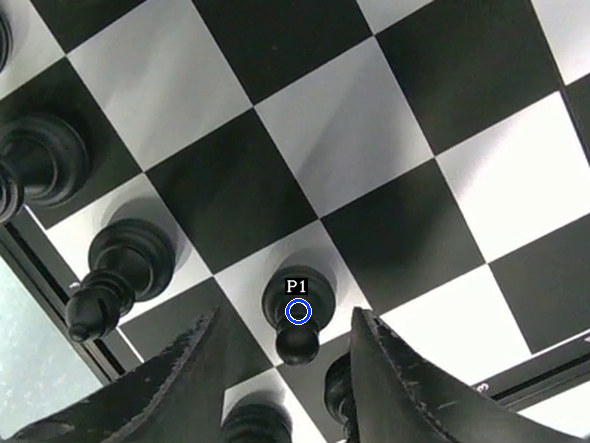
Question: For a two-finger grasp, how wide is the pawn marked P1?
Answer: 1.9 cm

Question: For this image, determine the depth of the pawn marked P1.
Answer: 15.7 cm

